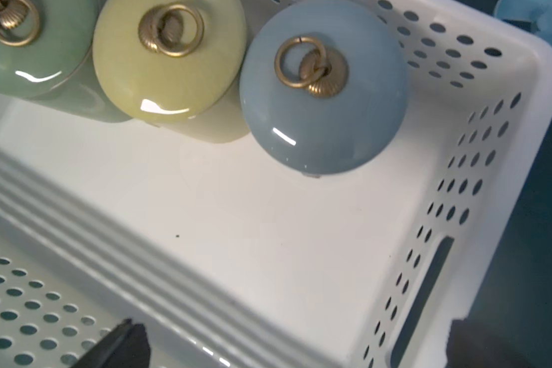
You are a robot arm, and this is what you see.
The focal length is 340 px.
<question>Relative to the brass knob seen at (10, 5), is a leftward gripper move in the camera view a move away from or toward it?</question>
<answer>toward</answer>
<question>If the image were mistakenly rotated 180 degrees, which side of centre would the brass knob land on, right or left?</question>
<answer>right</answer>
